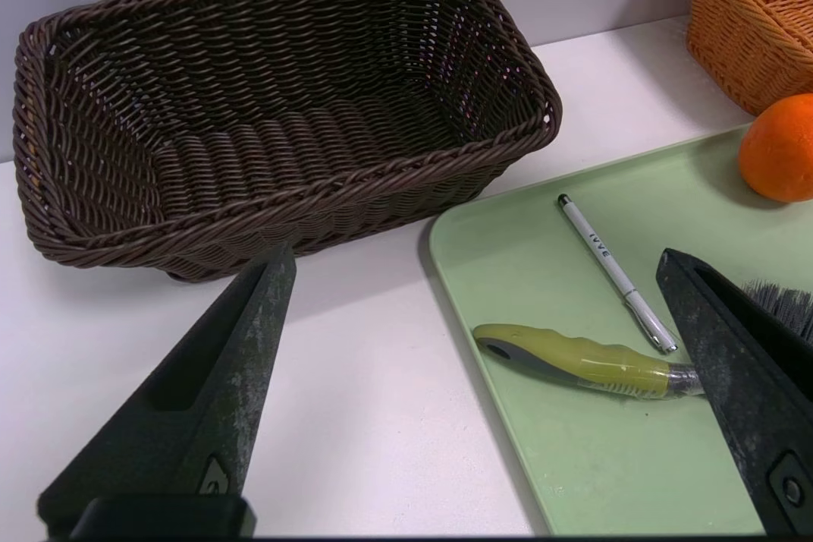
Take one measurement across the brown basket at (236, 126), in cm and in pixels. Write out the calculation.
True span ≈ 29.3 cm
Edges: (14, 140), (551, 140)
Apparent span = 551 − 14 = 537 px
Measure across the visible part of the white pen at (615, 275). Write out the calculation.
True span ≈ 13.6 cm
Edges: (558, 198), (671, 350)
Apparent span = √((671 − 558)² + (350 − 198)²) = 189 px
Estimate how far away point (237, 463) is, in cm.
8.6
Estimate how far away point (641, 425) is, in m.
0.30
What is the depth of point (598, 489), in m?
0.28
